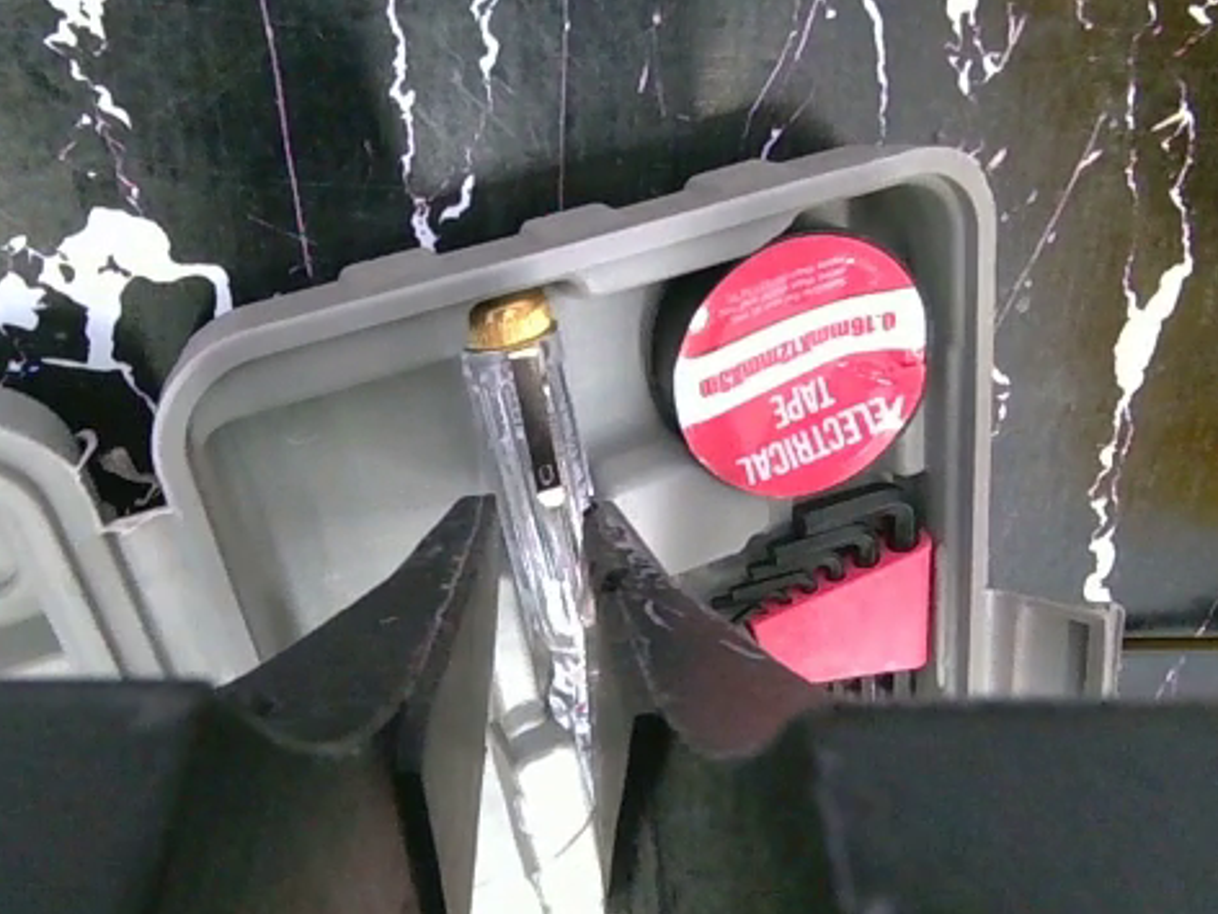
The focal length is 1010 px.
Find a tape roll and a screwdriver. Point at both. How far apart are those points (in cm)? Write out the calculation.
Tape roll: pixel (801, 378), depth ~ 15.1 cm
Screwdriver: pixel (527, 422), depth ~ 14.5 cm
Offset in the image plane ~ 4.1 cm
Depth offset = 15.1 - 14.5 = 0.6 cm
Straight-line distance = sqrt(offset in the image plane**2 + depth offset**2) = sqrt(4.1**2 + 0.6**2) = 4.1 cm
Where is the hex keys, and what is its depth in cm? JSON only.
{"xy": [829, 589], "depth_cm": 17.4}
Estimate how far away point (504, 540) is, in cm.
16.2
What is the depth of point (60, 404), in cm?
13.7
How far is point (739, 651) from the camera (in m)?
0.088
